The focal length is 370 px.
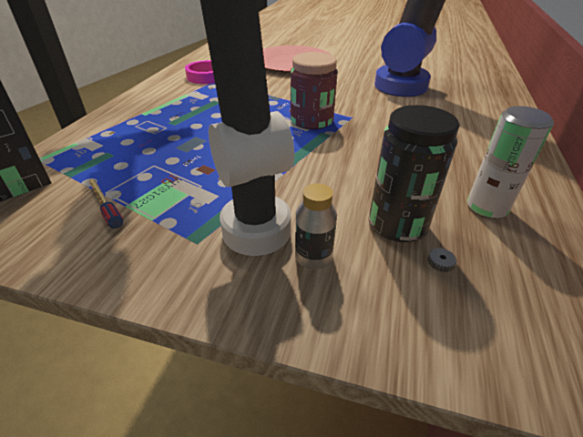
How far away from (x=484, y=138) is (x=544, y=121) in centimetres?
26.2

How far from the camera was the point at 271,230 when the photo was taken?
410 millimetres

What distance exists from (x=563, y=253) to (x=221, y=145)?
1.343 feet

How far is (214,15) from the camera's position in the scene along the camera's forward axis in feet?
0.993

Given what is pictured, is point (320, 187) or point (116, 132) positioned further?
point (116, 132)

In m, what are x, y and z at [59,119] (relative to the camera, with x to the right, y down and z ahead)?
(-1.238, -0.528, 1.972)

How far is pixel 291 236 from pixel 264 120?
0.156 m

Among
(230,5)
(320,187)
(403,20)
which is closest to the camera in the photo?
(230,5)

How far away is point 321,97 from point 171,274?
393 millimetres

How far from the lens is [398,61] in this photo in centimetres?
75.8

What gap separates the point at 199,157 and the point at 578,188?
0.572 m

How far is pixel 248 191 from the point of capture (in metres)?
0.386

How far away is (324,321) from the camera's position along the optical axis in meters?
0.360

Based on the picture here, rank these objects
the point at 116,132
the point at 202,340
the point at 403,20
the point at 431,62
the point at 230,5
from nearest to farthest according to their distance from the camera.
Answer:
1. the point at 230,5
2. the point at 202,340
3. the point at 116,132
4. the point at 403,20
5. the point at 431,62

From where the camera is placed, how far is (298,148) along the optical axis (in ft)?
2.025

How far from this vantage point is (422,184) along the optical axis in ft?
1.261

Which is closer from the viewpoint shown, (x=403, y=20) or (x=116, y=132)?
(x=116, y=132)

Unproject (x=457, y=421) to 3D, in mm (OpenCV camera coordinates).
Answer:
(135, 166, 300)

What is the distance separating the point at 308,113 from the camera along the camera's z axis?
0.646 m

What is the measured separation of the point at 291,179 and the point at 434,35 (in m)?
0.488

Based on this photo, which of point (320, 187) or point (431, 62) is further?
point (431, 62)

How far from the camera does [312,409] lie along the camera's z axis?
116.9 cm

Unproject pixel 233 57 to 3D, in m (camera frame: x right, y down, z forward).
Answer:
(-0.049, -0.138, 0.316)
